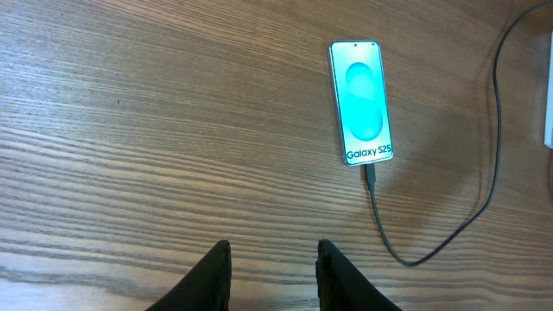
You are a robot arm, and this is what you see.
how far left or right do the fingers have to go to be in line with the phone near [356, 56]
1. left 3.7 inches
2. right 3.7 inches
2. right 3.7 inches
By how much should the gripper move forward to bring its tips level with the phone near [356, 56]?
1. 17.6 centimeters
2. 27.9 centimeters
2. 27.9 centimeters
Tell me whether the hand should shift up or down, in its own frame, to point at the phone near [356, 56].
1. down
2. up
2. up
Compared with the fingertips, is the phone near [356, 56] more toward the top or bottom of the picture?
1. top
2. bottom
1. top
